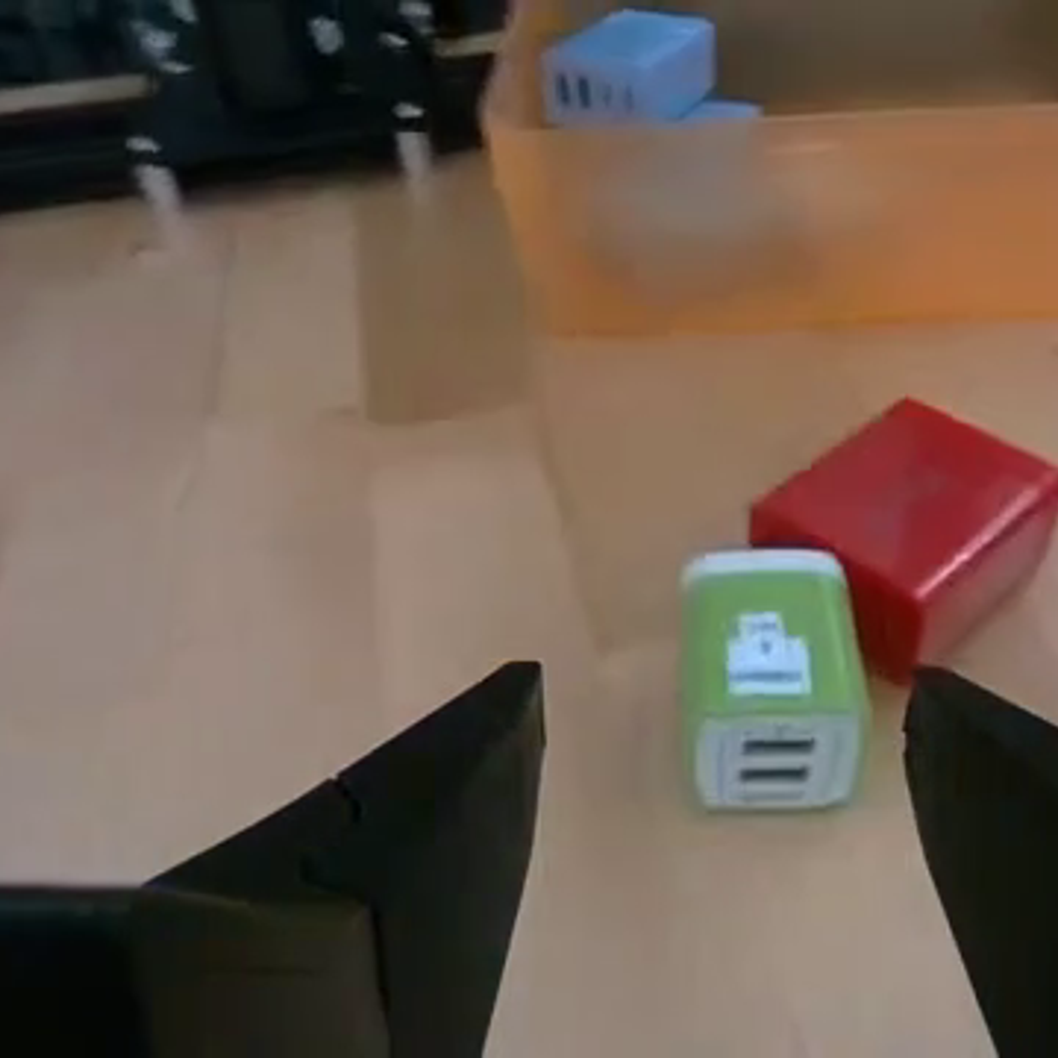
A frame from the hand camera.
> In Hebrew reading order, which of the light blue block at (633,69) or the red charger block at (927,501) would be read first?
the red charger block
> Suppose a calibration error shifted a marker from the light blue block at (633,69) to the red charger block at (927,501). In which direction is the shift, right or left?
right
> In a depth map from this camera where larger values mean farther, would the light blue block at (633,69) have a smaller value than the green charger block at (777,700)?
no
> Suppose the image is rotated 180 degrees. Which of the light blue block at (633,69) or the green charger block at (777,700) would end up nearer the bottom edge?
the light blue block
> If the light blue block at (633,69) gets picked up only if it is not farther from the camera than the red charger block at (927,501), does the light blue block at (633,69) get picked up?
no
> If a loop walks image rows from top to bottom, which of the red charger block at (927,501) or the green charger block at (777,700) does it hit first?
the red charger block
